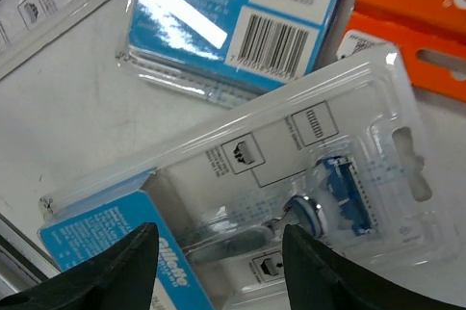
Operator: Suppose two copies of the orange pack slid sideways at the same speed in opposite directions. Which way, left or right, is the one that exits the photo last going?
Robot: left
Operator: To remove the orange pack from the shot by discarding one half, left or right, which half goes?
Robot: right
